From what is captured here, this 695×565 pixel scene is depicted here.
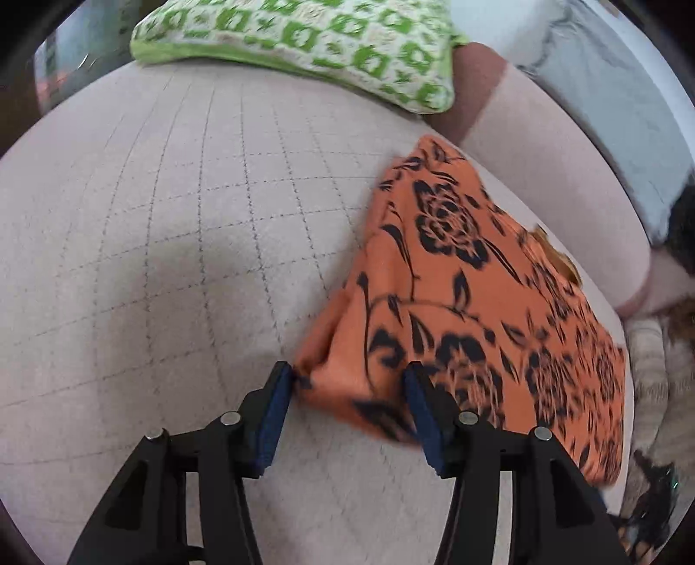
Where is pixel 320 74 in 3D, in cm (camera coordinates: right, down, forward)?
(-3.4, -30.7, 27.4)

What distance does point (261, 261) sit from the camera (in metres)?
0.14

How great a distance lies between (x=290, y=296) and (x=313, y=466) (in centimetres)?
8.5

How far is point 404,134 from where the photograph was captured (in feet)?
0.95

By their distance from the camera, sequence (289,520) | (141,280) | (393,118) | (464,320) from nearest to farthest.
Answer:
(289,520)
(141,280)
(464,320)
(393,118)

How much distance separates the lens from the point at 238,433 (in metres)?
0.07

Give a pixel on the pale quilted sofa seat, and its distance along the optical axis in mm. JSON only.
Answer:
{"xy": [173, 243], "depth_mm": 126}

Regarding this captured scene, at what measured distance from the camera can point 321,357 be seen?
4.46 inches

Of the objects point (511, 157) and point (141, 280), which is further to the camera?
point (511, 157)

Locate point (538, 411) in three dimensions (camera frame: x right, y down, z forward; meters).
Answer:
(0.149, 0.088, 0.152)

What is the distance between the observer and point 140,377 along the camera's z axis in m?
0.09

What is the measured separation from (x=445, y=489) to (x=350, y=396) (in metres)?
0.09

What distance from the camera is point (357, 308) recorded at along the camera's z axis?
12.1 centimetres

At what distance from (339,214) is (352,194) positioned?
27mm

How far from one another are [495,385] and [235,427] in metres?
0.15

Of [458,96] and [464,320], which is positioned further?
[458,96]

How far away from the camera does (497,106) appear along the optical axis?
0.31 metres

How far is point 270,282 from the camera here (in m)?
0.14
